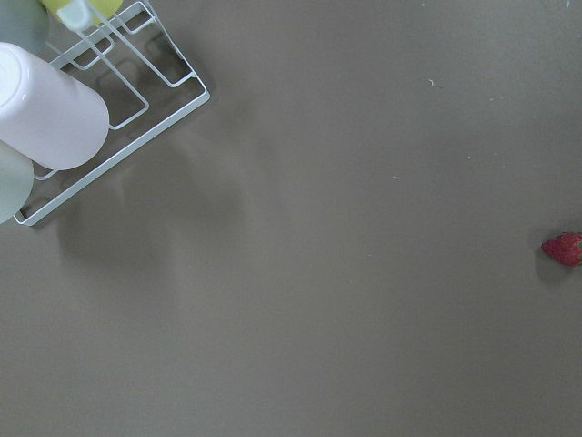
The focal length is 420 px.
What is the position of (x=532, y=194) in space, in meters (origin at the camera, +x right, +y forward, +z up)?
(0.228, 0.399, 0.025)

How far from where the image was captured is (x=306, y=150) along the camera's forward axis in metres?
0.421

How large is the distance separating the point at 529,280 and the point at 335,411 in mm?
213

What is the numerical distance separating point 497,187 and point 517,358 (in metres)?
0.157

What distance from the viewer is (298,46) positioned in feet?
1.447

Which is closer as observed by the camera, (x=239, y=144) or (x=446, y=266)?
(x=446, y=266)

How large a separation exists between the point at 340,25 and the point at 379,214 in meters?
0.203

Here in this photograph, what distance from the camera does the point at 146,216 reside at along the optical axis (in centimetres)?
42.0

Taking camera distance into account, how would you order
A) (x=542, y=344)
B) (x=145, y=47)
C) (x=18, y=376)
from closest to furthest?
(x=542, y=344)
(x=18, y=376)
(x=145, y=47)

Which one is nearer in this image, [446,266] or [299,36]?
[446,266]

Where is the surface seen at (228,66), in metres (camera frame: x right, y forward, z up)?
(-0.066, 0.442, 0.162)

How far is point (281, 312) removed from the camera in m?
0.395

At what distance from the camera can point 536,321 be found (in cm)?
37.9

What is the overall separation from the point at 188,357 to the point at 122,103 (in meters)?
0.266

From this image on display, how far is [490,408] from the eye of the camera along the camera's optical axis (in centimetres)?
37.0

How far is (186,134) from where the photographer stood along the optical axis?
0.432m

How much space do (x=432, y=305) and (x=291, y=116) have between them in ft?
0.748

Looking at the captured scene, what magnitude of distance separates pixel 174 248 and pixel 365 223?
0.187 m

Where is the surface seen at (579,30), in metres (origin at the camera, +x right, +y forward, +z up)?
(0.292, 0.425, 0.193)

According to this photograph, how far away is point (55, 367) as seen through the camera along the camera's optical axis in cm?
40.1

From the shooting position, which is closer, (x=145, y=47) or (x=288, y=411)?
(x=288, y=411)

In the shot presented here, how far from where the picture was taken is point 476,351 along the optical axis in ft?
1.242

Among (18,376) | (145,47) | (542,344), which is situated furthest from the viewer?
(145,47)
